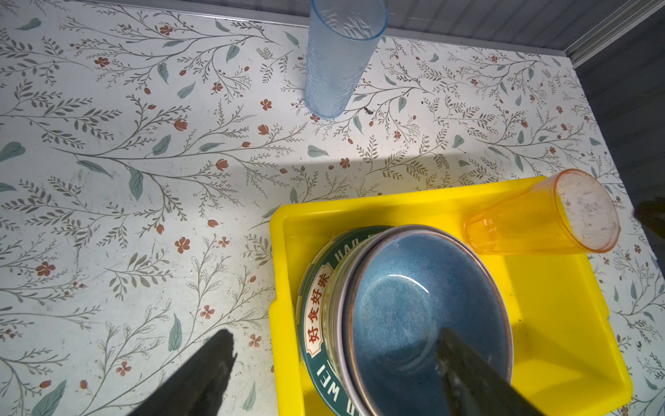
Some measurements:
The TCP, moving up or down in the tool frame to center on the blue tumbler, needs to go 15 cm up.
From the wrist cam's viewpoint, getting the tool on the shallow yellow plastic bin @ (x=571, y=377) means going down.
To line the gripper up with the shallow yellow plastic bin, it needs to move 29 cm to the right.
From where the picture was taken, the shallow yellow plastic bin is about 28 cm away.
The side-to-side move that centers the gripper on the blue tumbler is 2 cm to the right.
